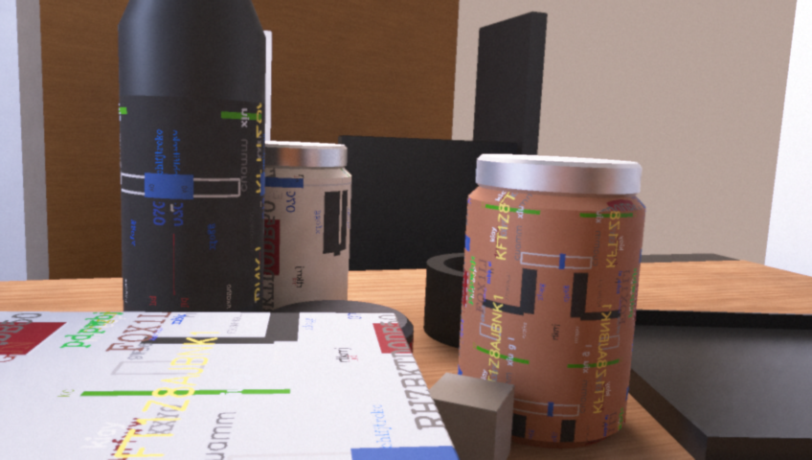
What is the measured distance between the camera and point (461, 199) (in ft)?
6.740

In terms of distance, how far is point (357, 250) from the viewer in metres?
1.968

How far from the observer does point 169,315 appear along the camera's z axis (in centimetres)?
26.0

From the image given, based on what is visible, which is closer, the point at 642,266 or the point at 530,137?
the point at 642,266

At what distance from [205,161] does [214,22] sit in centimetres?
6.8

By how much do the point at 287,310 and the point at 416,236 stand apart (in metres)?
1.650

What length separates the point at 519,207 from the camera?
282 millimetres

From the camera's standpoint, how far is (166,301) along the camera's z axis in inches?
13.37

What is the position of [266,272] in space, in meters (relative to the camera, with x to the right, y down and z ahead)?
(-0.086, 0.026, 0.408)

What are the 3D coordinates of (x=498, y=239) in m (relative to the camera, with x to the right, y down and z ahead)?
(0.041, 0.004, 0.290)

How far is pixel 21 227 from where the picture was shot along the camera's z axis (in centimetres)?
180.4

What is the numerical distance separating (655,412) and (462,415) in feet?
0.413

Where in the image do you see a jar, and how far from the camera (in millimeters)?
(553, 291), 281 millimeters

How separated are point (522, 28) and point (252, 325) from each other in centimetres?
200.5

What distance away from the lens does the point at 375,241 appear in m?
1.982

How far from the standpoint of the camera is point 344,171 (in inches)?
17.09

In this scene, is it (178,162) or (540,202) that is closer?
(540,202)

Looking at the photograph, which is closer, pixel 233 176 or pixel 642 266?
pixel 233 176
